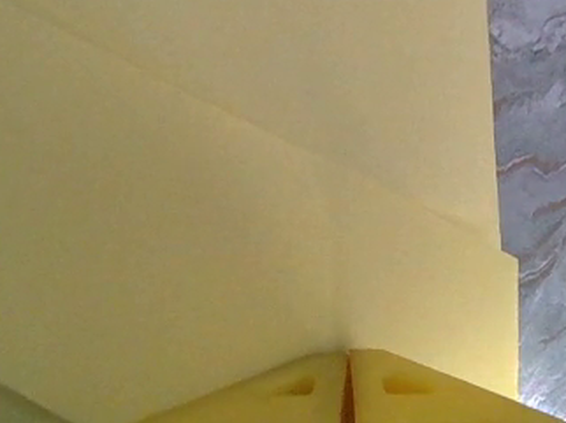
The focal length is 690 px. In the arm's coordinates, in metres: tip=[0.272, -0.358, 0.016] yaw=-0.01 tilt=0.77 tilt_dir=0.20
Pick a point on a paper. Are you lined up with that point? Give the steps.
Paper: pixel (203, 146)
Where the gripper would land if lowered vertically: (343, 388)
Gap right in the picture: about -0.020 m
Gap up in the picture: about 0.040 m
Picture right, in the arm's axes = (cos(yaw), sin(yaw)) = (cos(-0.01), sin(-0.01)) = (1.000, -0.010)
Picture up, in the arm's axes = (-sin(yaw), cos(yaw)) = (0.010, 1.000)
Move = gap right * picture right + gap up * picture up = -0.020 * (1.000, -0.010) + 0.040 * (0.010, 1.000) = (-0.020, 0.040) m
Goal = tip + move = (0.272, -0.358) + (-0.020, 0.040) = (0.252, -0.318) m
Distance to move = sqrt((-0.020)^2 + 0.040^2) = 0.045 m
Lined up (within 0.02 m)? 0.045 >= 0.02, so no
